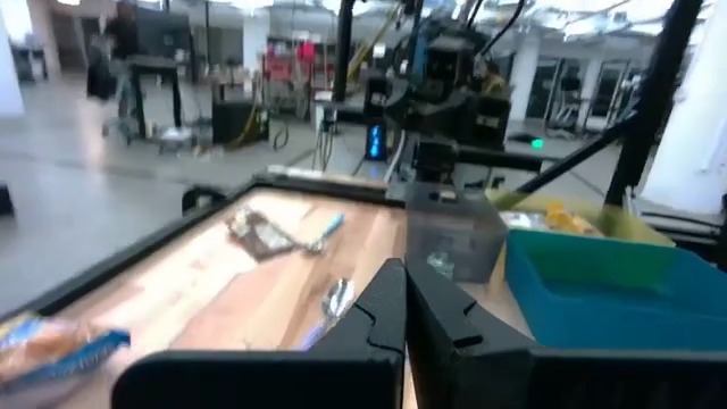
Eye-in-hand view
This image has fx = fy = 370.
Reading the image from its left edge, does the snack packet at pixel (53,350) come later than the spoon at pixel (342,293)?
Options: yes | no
no
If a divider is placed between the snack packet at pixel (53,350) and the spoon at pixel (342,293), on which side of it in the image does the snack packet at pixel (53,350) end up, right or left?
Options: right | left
left
